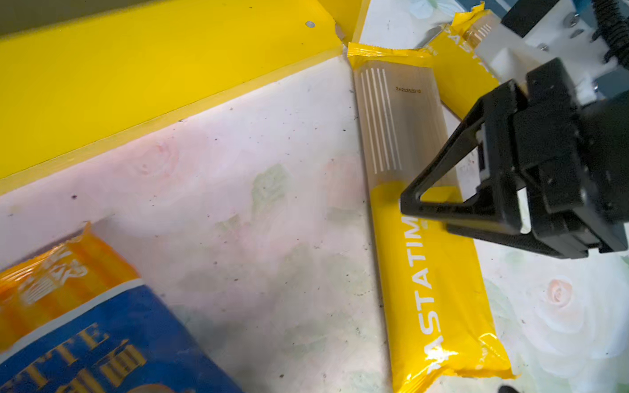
<question>How much extra depth does the point at [319, 125] have over the point at [289, 202]? Use cm. No need to be exact. Number only.</question>
<answer>4</answer>
<question>How far from the camera would you say the point at [205, 259] is? Use cm. No need to be exact. Number only.</question>
<answer>22</answer>
<question>Would you say the point at [8, 113] is behind the point at [270, 6], depth-wise, from the camera's view? Return a boolean.</question>
<answer>false</answer>
<question>Guess how far the point at [292, 62] is from the lens. Use cm. No need to be exact. Number only.</question>
<answer>31</answer>
<question>Let me know the depth of the point at [14, 321]. Use cm. No need to be exact. Number only.</question>
<answer>15</answer>
<question>Estimate the distance that separates the point at [289, 202] and the point at [319, 125]. Use cm. No need to be exact. Number only.</question>
<answer>8</answer>
